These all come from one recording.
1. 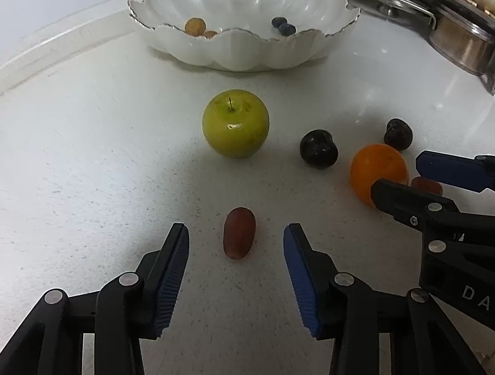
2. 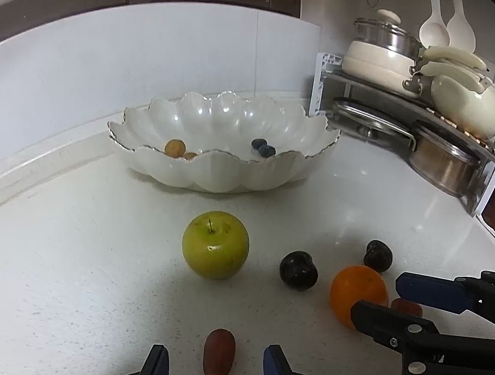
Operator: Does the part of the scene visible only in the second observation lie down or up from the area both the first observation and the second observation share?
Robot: up
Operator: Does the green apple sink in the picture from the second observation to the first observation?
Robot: no
